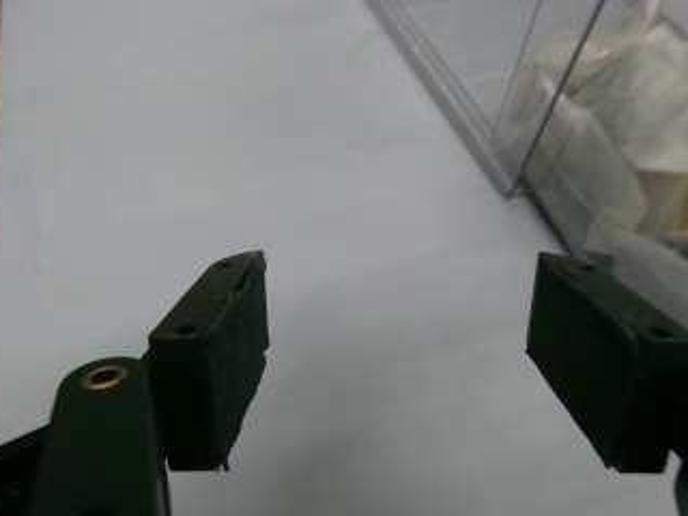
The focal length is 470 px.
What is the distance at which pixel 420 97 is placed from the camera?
0.22 meters

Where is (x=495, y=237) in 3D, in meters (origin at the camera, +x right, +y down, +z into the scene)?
(0.058, -0.008, 0.177)

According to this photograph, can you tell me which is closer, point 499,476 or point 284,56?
point 499,476

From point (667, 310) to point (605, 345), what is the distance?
0.08m

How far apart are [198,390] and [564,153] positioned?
143 millimetres

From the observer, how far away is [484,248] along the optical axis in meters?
0.17

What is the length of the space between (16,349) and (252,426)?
0.08m

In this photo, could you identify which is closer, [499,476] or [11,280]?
[499,476]

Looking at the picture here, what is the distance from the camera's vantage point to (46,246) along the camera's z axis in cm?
17.4

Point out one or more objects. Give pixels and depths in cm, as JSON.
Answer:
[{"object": "box wall", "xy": [499, 119], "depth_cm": 19.6}]

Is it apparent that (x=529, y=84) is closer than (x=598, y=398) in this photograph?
No

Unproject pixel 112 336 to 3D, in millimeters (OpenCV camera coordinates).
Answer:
(-76, 26, 155)

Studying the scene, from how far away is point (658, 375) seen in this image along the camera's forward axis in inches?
2.63

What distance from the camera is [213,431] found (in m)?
0.07

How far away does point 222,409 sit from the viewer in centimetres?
7.5

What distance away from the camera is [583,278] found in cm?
8.6

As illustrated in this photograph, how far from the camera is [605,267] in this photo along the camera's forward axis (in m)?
0.16

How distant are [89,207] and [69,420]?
5.75 inches
